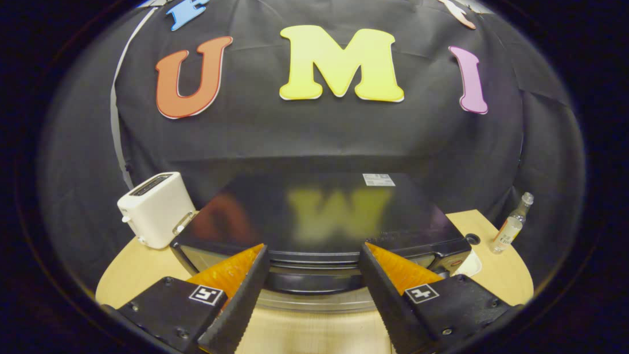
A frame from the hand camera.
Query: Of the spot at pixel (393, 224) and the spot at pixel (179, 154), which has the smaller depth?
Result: the spot at pixel (393, 224)
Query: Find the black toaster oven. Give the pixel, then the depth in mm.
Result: (320, 219), 202mm
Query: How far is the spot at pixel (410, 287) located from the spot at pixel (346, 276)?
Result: 85mm
